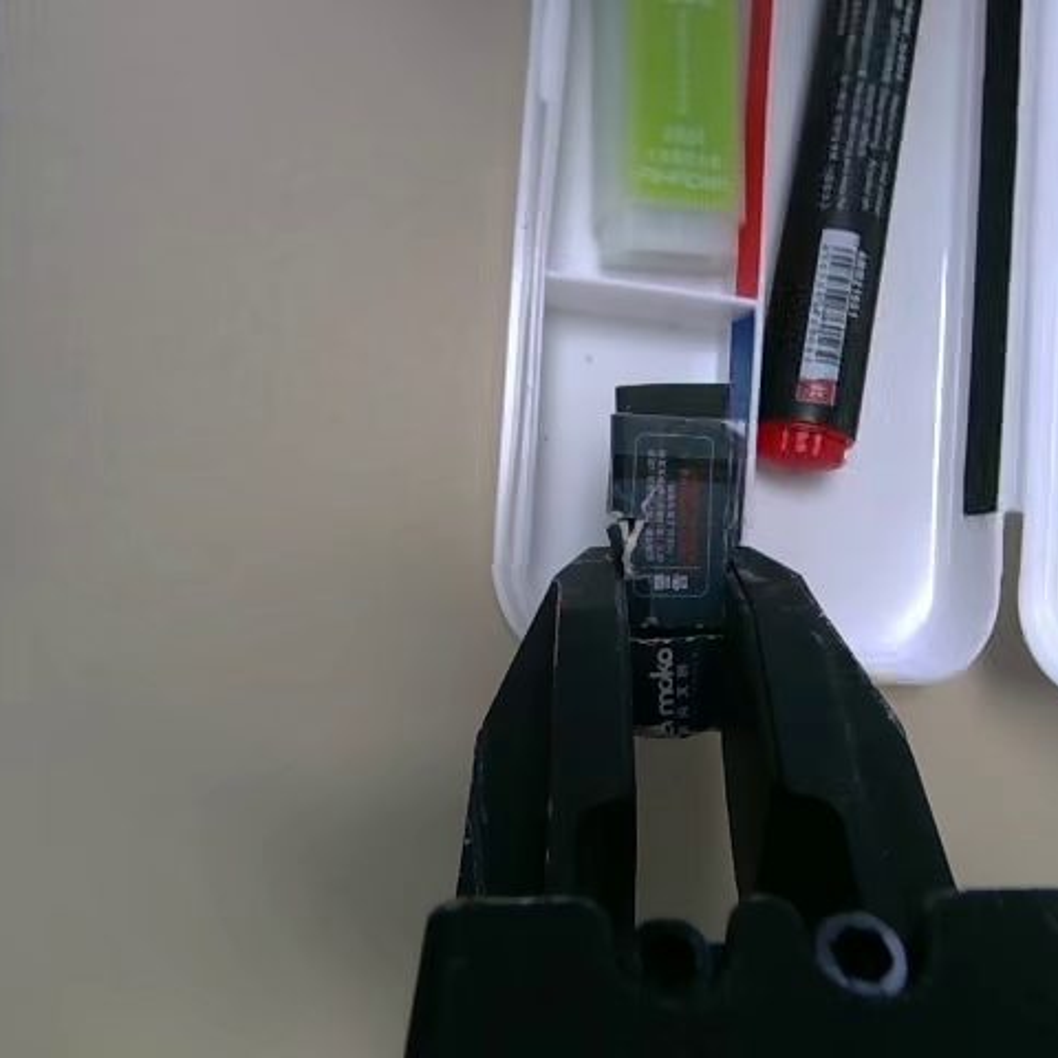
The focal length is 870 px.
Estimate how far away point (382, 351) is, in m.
0.144
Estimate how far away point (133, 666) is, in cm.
13.4
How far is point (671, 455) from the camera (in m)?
0.108
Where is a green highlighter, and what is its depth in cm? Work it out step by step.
Position in the image: (666, 115)
Edges: (596, 136), (739, 136)
Size in pixels = 739 - 596 = 143 px
Physical size ~ 2.4 cm
Depth = focal length * physical size / size in pixels = 870 * 2.4 / 143 = 14.6 cm
